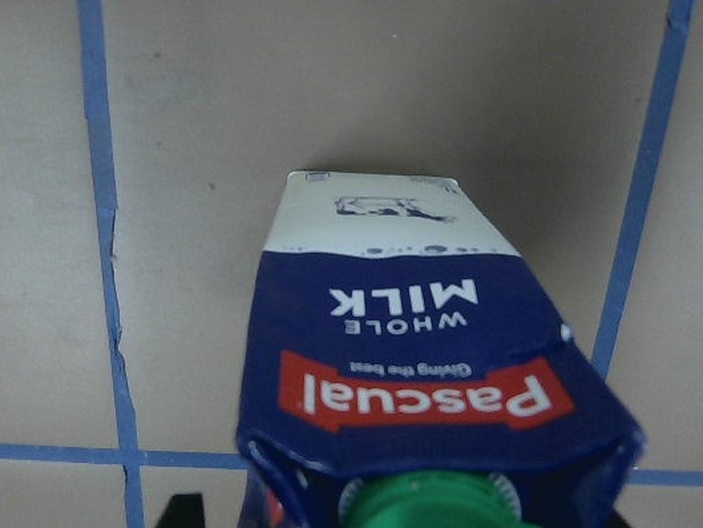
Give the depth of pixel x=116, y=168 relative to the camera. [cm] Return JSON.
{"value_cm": 27.2}
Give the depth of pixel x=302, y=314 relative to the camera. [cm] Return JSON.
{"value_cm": 14.6}
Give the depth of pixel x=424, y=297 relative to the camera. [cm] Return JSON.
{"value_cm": 15.3}
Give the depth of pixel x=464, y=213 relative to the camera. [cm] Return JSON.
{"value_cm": 20.9}
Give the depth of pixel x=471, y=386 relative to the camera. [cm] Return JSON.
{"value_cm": 12.5}
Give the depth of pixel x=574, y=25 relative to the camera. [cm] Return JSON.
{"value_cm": 25.4}
